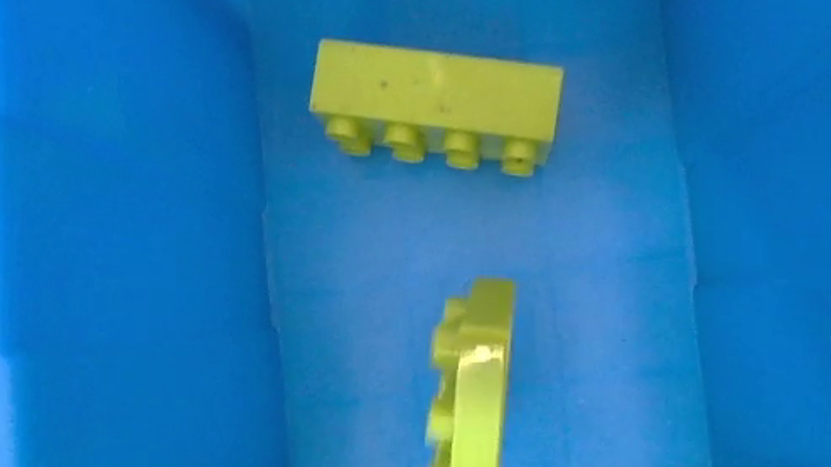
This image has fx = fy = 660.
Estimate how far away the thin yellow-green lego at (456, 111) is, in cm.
17.0
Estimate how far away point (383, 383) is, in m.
0.198
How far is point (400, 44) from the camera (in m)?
0.200
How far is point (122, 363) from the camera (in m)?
0.121
